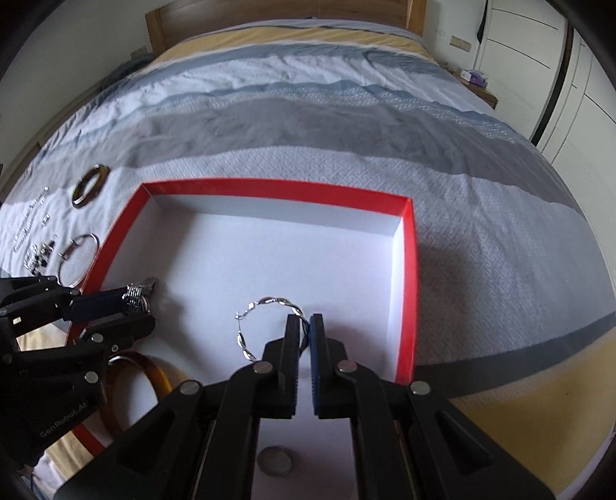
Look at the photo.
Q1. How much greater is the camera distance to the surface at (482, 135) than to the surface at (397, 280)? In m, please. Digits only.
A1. 0.136

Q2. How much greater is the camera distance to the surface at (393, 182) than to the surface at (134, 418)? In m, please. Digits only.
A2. 0.088

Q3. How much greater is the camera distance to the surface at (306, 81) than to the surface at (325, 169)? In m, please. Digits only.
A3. 0.156

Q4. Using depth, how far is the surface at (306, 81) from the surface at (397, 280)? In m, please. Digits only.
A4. 0.410

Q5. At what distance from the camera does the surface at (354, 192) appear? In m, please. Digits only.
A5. 0.134

